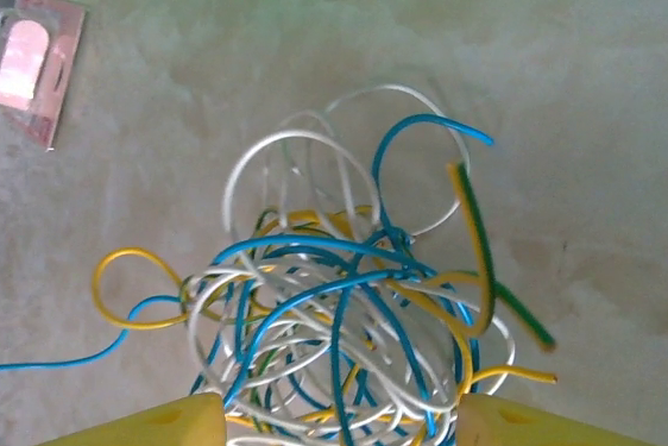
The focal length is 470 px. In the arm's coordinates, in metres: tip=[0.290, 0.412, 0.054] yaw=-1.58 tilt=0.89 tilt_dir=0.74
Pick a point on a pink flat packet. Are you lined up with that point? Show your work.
Pink flat packet: pixel (36, 63)
Spot straight below the gripper: (390, 403)
Offset right in the picture ~ -0.278 m
Offset up in the picture ~ 0.186 m
Picture right, in the arm's axes = (cos(yaw), sin(yaw)) = (cos(-1.58), sin(-1.58)) = (-0.009, -1.000)
Picture up, in the arm's axes = (-sin(yaw), cos(yaw)) = (1.000, -0.009)
Move = offset right * picture right + offset up * picture up = -0.278 * (-0.009, -1.000) + 0.186 * (1.000, -0.009) = (0.189, 0.276) m
Goal = tip + move = (0.290, 0.412) + (0.189, 0.276) = (0.479, 0.688) m
Length of the move = sqrt(0.189**2 + 0.276**2) = 0.335 m
Lined up (within 0.02 m)? 0.335 >= 0.02, so no
